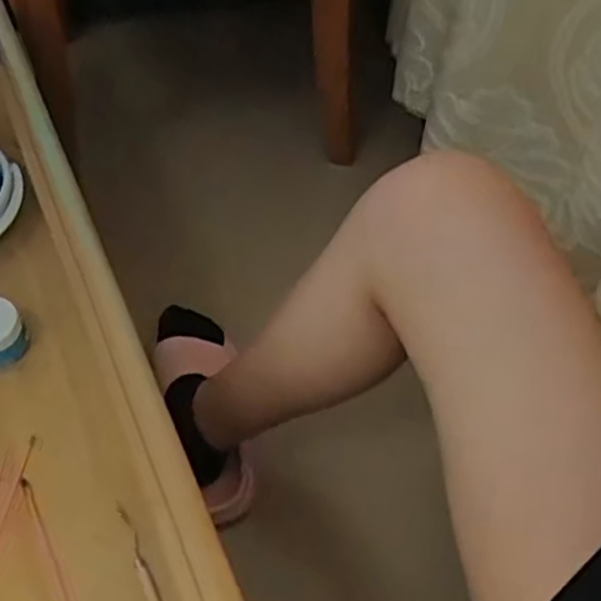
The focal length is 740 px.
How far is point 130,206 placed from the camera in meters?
1.29

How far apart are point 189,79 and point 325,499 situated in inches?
30.44

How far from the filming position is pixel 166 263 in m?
1.37

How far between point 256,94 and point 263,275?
1.076 ft

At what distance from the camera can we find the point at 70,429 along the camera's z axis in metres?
0.76

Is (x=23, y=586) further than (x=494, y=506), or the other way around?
(x=23, y=586)

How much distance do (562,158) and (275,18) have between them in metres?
0.48

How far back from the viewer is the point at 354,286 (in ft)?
1.78

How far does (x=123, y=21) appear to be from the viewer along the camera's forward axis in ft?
3.88

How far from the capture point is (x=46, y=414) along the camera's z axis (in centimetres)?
76.9

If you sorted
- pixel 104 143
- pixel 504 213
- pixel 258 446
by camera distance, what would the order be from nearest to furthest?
pixel 504 213, pixel 258 446, pixel 104 143

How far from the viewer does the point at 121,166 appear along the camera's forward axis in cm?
124.3

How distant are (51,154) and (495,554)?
455 millimetres

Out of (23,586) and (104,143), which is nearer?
(23,586)

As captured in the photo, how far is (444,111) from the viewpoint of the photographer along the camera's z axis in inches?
29.80

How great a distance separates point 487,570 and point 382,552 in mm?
323

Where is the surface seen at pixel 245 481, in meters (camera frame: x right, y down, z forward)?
(-0.056, 0.184, 0.756)

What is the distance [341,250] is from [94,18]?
861 millimetres

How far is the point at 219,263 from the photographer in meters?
1.36

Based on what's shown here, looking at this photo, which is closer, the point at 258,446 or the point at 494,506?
the point at 494,506

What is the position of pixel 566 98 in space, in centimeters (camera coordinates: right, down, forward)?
(24.6, -18.8, 70.2)

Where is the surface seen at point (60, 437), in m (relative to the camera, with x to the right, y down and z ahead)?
(-0.248, 0.142, 0.756)

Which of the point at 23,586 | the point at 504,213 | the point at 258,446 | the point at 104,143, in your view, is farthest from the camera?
the point at 104,143
